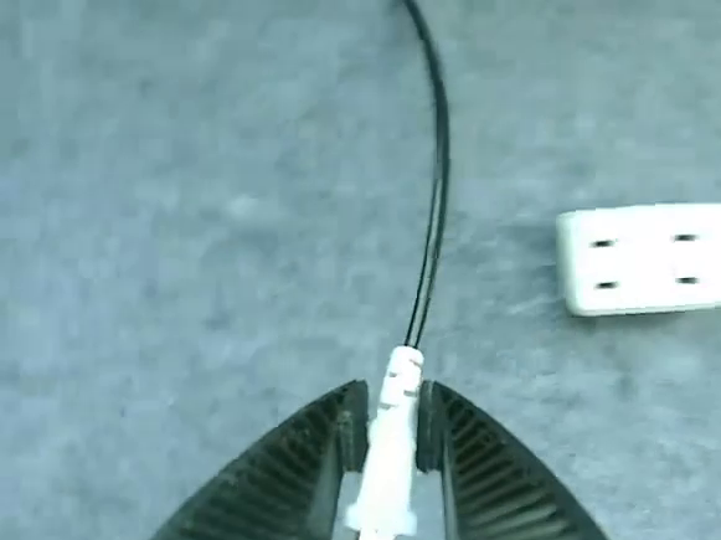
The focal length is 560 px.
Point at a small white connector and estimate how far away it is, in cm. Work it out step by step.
Position in the image: (643, 257)
Edge pixels: (664, 204), (672, 310)
Size in the image = √((672 − 664)² + (310 − 204)²) = 106 px
Physical size ≈ 3.0 cm
Distance = focal length × physical size ÷ size in the image = 560 × 3.0 ÷ 106 = 15.8 cm
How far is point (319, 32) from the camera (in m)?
0.192
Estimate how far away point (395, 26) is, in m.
0.187
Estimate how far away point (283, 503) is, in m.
0.091
